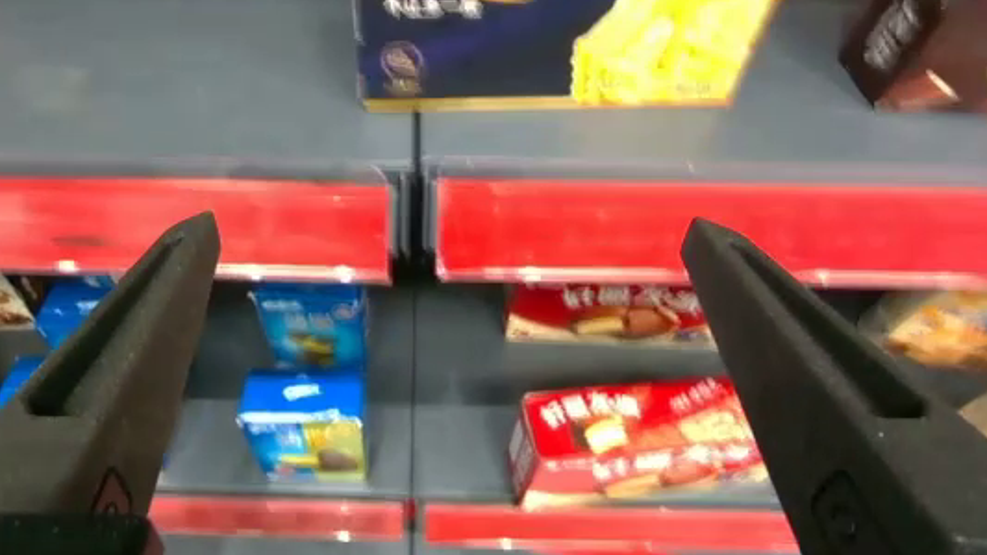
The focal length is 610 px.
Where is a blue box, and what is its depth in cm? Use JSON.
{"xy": [300, 411], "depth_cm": 49.8}
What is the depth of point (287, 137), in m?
0.255
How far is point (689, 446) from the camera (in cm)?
50.2
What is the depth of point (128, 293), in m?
0.095
